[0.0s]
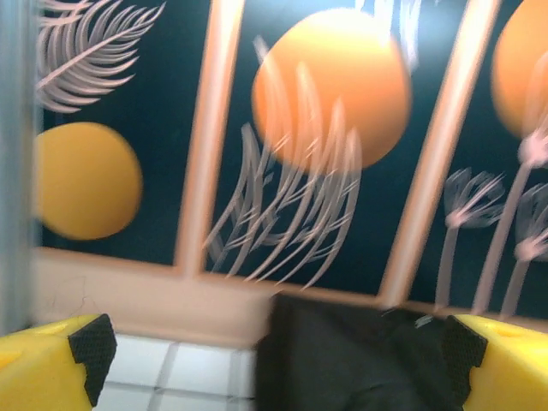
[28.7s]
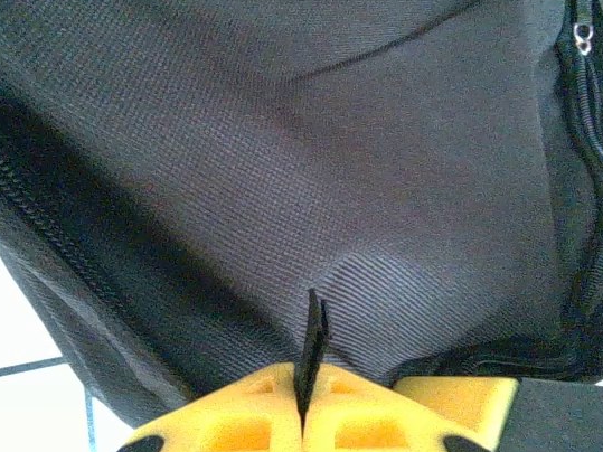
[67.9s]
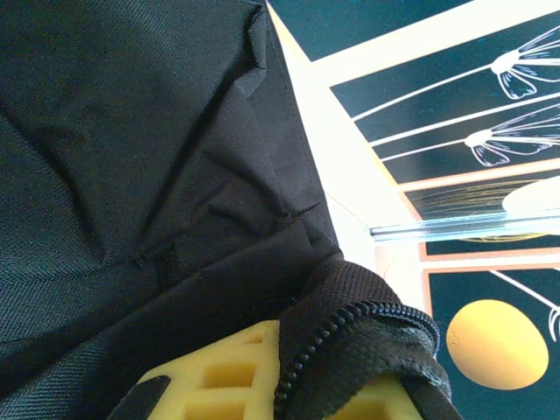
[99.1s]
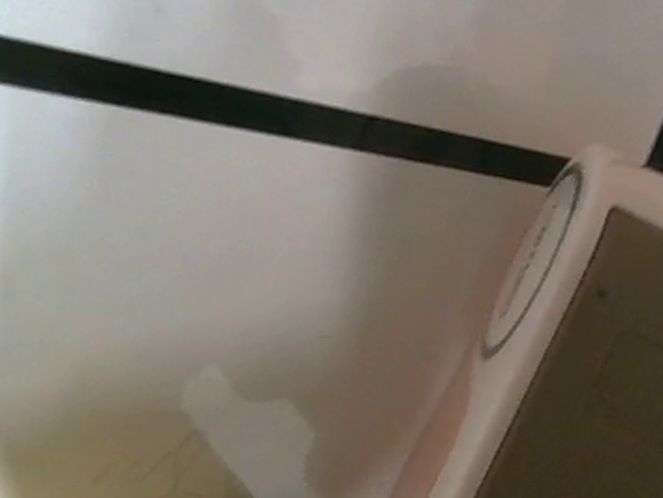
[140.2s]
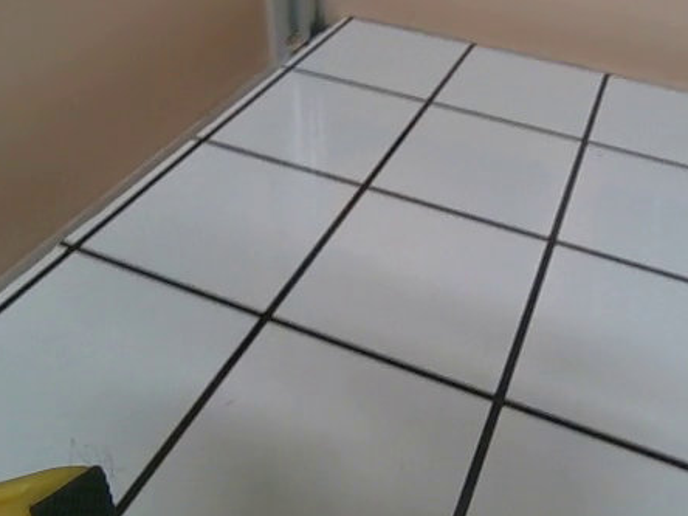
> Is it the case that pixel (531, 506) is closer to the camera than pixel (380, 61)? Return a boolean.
True
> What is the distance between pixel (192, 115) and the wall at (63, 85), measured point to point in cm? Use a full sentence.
In the real scene, pixel (192, 115) and the wall at (63, 85) are separated by 10.4cm, point to point.
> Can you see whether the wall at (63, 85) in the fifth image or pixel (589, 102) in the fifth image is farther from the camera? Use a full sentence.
Of the wall at (63, 85) in the fifth image and pixel (589, 102) in the fifth image, the one farther from the camera is pixel (589, 102) in the fifth image.
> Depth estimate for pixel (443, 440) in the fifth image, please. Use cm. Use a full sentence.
Pixel (443, 440) in the fifth image is at a depth of 21.2cm.
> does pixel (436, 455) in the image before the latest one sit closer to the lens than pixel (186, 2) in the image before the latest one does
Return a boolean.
False
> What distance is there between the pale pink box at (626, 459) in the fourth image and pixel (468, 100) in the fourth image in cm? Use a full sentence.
The distance from the pale pink box at (626, 459) in the fourth image to pixel (468, 100) in the fourth image is 4.0cm.
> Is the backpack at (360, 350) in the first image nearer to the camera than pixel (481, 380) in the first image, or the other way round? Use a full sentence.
Comparing pixel (481, 380) in the first image with the backpack at (360, 350) in the first image, the nearer to the camera is pixel (481, 380) in the first image.
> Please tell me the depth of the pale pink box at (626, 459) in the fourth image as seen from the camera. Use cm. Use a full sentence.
The pale pink box at (626, 459) in the fourth image is at a depth of 5.5cm.
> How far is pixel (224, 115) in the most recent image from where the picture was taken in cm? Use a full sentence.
The depth of pixel (224, 115) in the most recent image is 37.6cm.
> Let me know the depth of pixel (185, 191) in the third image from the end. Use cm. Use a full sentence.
The depth of pixel (185, 191) in the third image from the end is 18.2cm.
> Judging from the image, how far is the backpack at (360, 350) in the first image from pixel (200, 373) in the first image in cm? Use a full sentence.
The vector from the backpack at (360, 350) in the first image to pixel (200, 373) in the first image has a length of 23.6cm.
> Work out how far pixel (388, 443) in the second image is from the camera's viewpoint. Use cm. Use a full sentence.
Seen from the camera, pixel (388, 443) in the second image lies at a depth of 7.2cm.
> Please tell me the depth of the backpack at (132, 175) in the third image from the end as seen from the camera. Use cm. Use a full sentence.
The estimated depth of the backpack at (132, 175) in the third image from the end from the camera is 16.0cm.
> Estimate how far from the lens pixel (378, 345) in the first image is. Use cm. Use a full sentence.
Seen from the camera, pixel (378, 345) in the first image lies at a depth of 43.6cm.
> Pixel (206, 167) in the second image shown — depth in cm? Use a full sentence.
Looking through the camera, pixel (206, 167) in the second image shown is about 12.1cm away.
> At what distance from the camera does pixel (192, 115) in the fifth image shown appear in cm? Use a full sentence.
Along the camera's viewing axis, pixel (192, 115) in the fifth image shown is 43.0cm out.
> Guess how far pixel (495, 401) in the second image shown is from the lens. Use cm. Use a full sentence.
The distance from the camera to pixel (495, 401) in the second image shown is 11.8cm.
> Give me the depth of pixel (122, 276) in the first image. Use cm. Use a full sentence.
Pixel (122, 276) in the first image lies at roughly 54.4cm from the camera.
